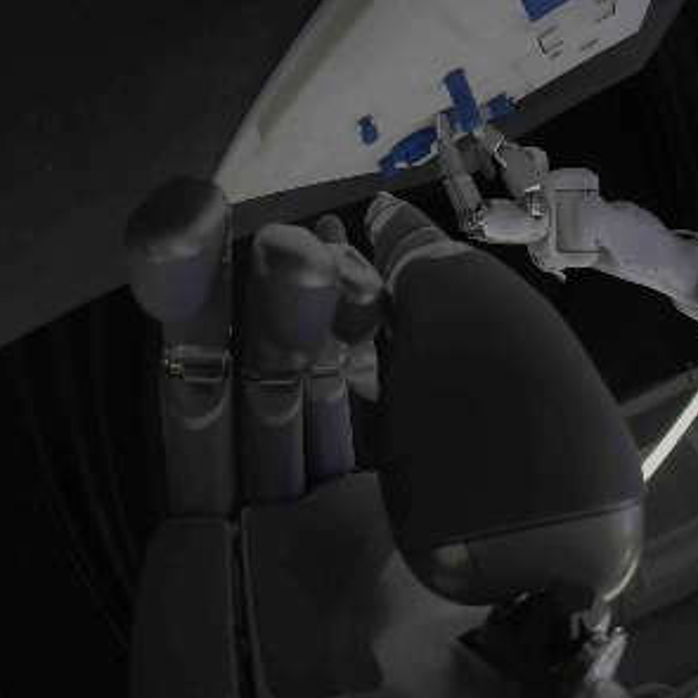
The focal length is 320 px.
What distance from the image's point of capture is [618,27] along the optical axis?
0.186 meters

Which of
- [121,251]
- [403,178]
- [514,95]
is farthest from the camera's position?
[403,178]

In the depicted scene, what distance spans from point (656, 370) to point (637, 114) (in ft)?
3.261

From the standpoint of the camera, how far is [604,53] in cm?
26.2

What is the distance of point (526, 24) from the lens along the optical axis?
0.161m

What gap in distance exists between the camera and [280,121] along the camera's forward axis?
0.155 metres

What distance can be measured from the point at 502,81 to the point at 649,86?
137.5 cm

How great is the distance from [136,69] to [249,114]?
79 mm

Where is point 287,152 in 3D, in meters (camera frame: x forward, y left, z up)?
(0.228, 0.051, 0.120)

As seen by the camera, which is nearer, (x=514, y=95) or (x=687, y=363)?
(x=514, y=95)

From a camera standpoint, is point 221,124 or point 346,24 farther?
point 221,124

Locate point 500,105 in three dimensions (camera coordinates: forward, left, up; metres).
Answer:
(0.282, -0.165, 0.216)

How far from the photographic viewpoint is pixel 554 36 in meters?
0.152

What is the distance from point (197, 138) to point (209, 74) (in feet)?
0.161

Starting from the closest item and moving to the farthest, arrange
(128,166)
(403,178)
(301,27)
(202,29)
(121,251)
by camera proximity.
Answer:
(202,29) < (301,27) < (128,166) < (121,251) < (403,178)

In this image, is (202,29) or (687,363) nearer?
(202,29)

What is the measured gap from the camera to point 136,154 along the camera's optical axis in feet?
0.481

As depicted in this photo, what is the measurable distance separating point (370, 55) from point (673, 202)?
69.37 inches

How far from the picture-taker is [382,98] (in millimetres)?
181

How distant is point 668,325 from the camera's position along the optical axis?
0.957 metres

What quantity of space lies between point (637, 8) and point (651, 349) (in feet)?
4.782

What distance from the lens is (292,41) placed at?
0.128 m

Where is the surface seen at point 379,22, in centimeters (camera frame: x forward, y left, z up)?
(10.8, -0.9, 11.3)
